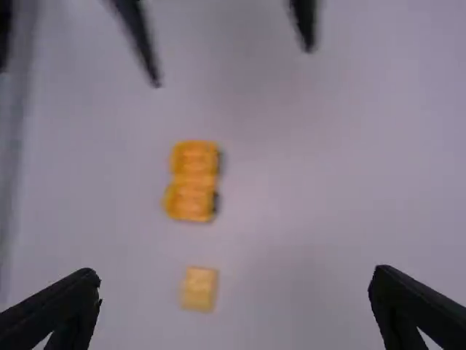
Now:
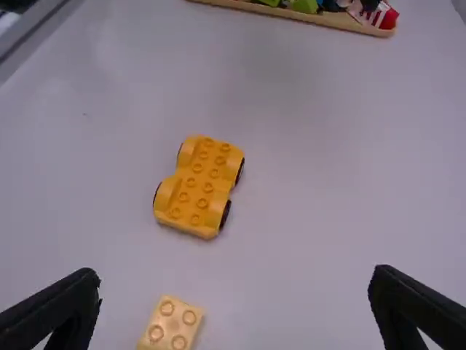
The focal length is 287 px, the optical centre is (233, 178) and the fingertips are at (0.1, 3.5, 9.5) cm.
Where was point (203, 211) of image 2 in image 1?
[198, 205]
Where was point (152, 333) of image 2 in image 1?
[187, 291]
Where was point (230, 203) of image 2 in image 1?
[216, 194]
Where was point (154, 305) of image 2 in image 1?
[184, 274]
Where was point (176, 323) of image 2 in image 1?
[199, 283]
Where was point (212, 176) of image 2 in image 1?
[198, 175]
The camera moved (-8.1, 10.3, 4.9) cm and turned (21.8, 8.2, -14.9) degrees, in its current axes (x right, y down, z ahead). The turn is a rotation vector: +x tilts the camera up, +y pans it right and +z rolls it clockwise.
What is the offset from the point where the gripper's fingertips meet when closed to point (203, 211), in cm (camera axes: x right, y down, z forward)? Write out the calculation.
In image 1: (198, 205)
Lens distortion: small
Corrected for the turn = (198, 205) rotated by (-21.8, -8.2, 14.9) degrees = (126, 309)
Disparity in y = 309 - 211 = 98 px
Pixels from centre = 309 - 178 = 131 px
Depth = (focal length * move down - pixels from centre * move ahead) / disparity = (287 * 10.3 - 131 * 4.9) / 98 = (2956.1 - 641.9) / 98 = 2314.2 / 98 = 23.6 cm
Right of the camera = (x - centre x) * depth / focal length = (203 - 233) * 23.6 / 287 = -2.5 cm
Down from the camera = (y - centre y) * depth / focal length = (211 - 178) * 23.6 / 287 = 2.7 cm
From the fingertips = (right, down, depth) - fingertips = (-2.5, 2.7, 23.6) - (0.1, 3.5, 9.5) = (-2.6, -0.8, 14.1) cm
Between the fingers? no
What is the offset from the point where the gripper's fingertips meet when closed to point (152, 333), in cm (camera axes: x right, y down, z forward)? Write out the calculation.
In image 1: (187, 291)
Lens distortion: small
Corrected for the turn = (187, 291) rotated by (-21.8, -8.2, 14.9) degrees = (70, 428)
Disparity in y = 428 - 333 = 95 px
Pixels from centre = 428 - 178 = 250 px
Depth = (focal length * move down - pixels from centre * move ahead) / disparity = (287 * 10.3 - 250 * 4.9) / 95 = (2956.1 - 1225) / 95 = 1731.1 / 95 = 18.2 cm
Right of the camera: about -5.3 cm
Down from the camera: about 9.9 cm
From the fingertips = (right, down, depth) - fingertips = (-5.3, 9.9, 18.2) - (0.1, 3.5, 9.5) = (-5.4, 6.4, 8.7) cm
Between the fingers? no
